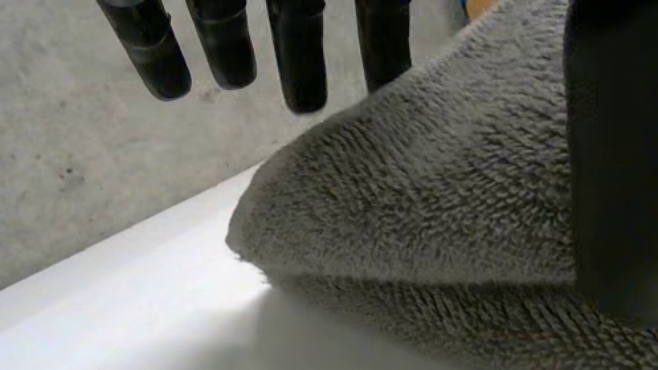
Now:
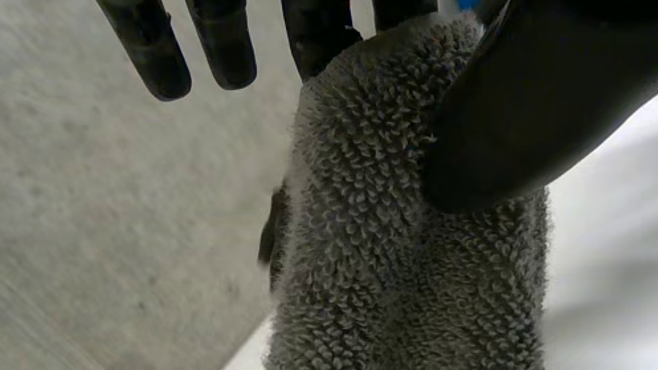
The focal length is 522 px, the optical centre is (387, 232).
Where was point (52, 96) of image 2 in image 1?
out of view
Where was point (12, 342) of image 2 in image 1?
out of view
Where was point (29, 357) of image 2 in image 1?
out of view
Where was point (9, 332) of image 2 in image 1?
out of view
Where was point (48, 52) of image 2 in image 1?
out of view
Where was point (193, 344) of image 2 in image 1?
out of view
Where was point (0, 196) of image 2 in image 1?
out of view
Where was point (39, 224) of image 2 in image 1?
out of view
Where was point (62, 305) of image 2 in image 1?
out of view
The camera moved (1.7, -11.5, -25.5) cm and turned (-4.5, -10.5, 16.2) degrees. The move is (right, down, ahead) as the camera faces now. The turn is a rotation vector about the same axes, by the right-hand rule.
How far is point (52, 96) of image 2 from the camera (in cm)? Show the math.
Same point in image 1: out of view, so can't triangulate
Estimated depth ≈ 71.3 cm
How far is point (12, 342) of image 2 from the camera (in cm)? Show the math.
Same point in image 1: out of view, so can't triangulate
Estimated depth ≈ 62.6 cm
